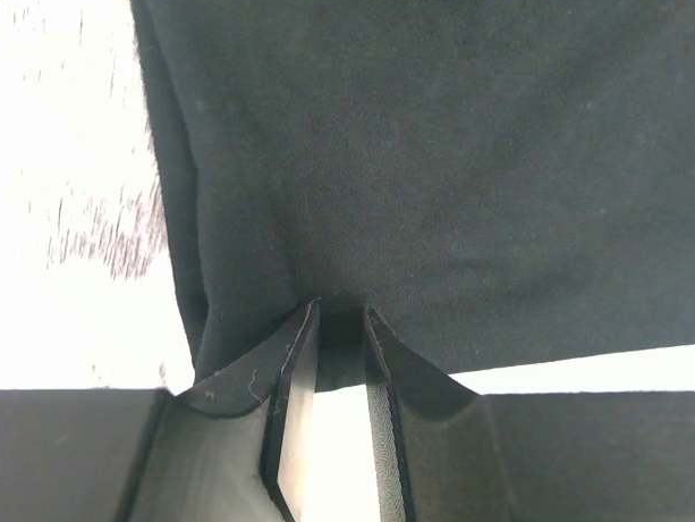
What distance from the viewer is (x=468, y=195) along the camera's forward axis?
0.135m

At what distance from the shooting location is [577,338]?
0.564 ft

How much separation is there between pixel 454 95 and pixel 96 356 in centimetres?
13.2

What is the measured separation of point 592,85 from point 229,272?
0.117m

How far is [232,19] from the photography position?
101 millimetres

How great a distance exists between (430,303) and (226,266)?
0.067 meters

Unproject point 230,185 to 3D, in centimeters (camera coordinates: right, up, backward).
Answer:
(-3.1, 2.0, -11.6)

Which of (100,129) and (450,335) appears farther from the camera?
(450,335)

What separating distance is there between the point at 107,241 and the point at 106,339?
0.033m

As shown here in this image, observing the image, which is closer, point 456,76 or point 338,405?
point 456,76

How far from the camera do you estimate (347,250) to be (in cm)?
13.1

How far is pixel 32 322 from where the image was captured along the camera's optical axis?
0.415 ft

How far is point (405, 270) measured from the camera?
0.456ft

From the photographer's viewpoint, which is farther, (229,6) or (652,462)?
(229,6)

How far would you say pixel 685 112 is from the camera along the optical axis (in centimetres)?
13.9

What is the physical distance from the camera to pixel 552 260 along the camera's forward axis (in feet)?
0.502

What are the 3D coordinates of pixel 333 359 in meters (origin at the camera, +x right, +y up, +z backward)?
(-0.005, -0.033, -0.148)

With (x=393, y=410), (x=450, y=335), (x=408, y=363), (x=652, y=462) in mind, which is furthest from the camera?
(x=450, y=335)

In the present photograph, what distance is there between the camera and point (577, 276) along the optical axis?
15.9 cm

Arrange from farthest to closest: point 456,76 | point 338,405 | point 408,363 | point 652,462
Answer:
point 338,405 → point 456,76 → point 408,363 → point 652,462

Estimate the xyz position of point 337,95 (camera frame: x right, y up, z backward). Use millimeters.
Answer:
(-3, 42, -113)

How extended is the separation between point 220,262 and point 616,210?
0.429ft
